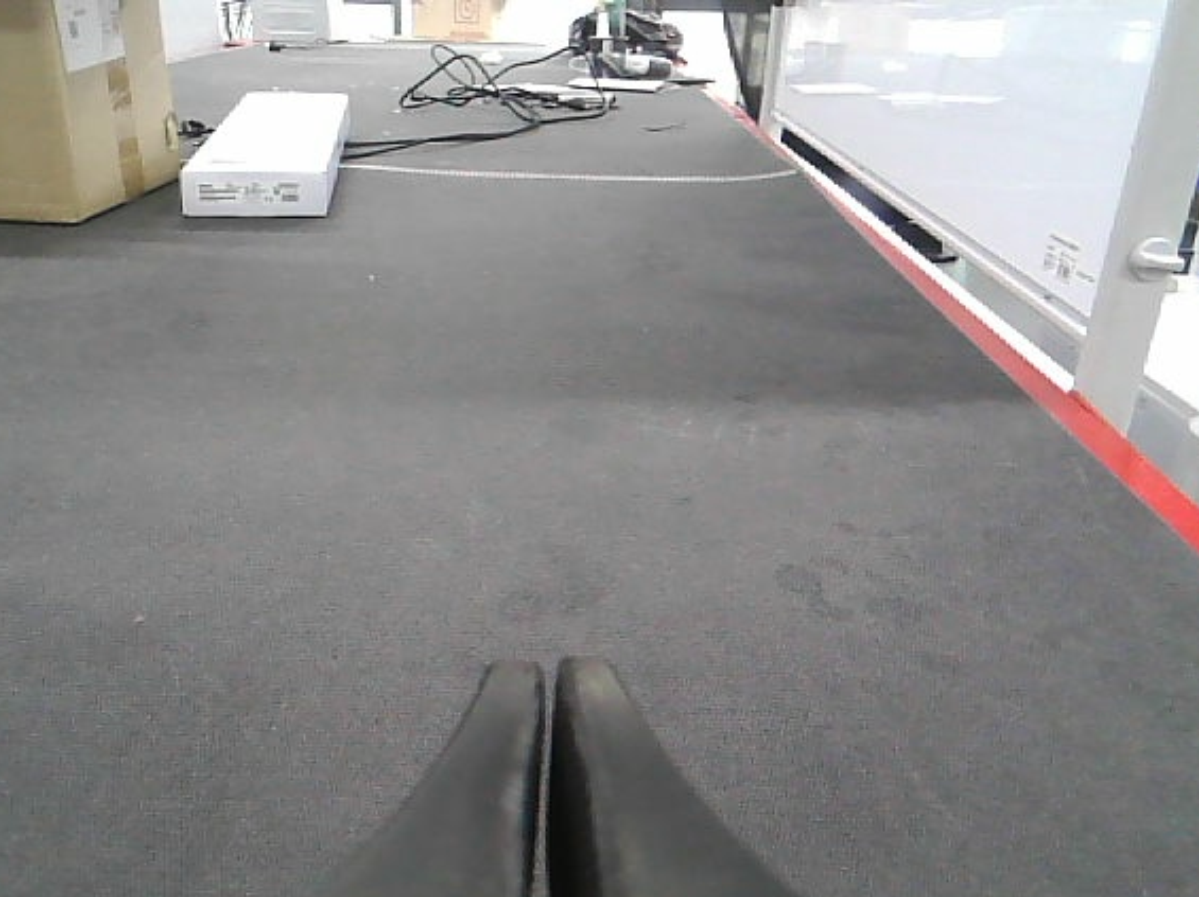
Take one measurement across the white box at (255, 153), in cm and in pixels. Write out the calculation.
True span ~ 14.7 cm
Edges: (196, 153), (340, 153)
Span in pixels = 340 - 196 = 144 px
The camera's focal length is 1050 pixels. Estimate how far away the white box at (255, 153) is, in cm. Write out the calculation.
Distance from the camera = focal length * true span / span in pixels = 1050 * 14.7 / 144 = 107.2 cm
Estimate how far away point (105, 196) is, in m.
1.03
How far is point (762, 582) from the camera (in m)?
0.46
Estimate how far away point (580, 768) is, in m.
0.09
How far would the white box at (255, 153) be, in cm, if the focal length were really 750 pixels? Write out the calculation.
Distance from the camera = focal length * true span / span in pixels = 750 * 14.7 / 144 = 76.6 cm
